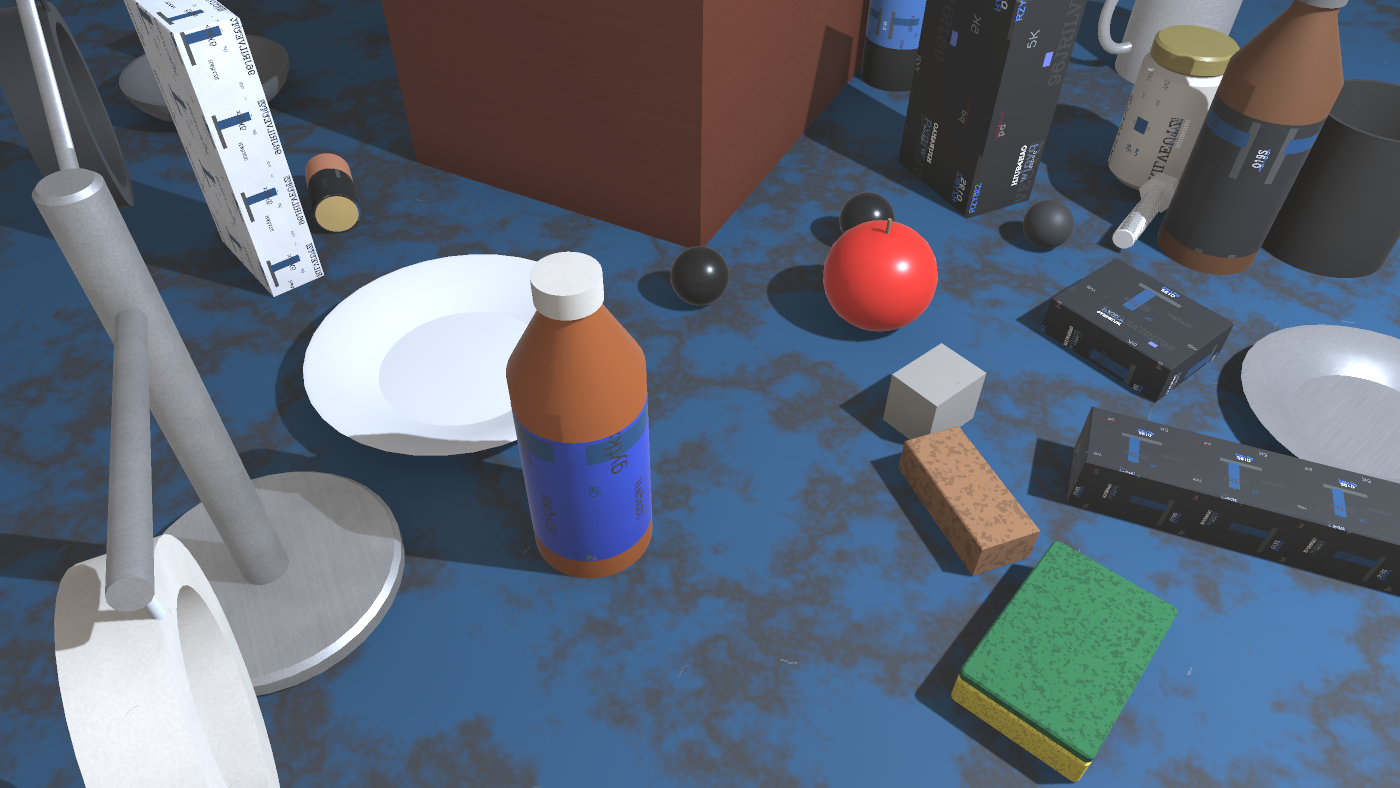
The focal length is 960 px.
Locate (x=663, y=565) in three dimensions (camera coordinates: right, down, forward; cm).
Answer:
(-1.9, 9.0, 50.1)

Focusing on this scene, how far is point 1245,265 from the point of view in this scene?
68.5cm

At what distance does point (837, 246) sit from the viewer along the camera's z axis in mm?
612

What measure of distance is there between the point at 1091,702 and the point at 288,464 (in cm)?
43.7

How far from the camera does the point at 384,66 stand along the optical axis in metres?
0.904

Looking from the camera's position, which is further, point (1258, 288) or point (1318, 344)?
point (1258, 288)

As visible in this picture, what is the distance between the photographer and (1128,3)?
1027 millimetres

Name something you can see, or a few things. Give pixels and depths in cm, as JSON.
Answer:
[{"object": "plate", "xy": [424, 356], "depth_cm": 60.9}, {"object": "battery", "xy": [332, 193], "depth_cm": 68.9}]

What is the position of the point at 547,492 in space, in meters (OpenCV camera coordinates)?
(-0.072, 0.047, 0.453)

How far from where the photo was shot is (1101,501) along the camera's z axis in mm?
522

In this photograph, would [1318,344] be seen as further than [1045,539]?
Yes

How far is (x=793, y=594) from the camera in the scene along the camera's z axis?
0.489 meters

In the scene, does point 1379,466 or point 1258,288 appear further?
point 1258,288

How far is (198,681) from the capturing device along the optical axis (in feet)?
1.055

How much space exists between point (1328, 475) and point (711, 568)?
1.072 ft

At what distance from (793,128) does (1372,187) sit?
410 millimetres

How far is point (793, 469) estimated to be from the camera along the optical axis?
0.550 m

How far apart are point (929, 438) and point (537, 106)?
14.46 inches
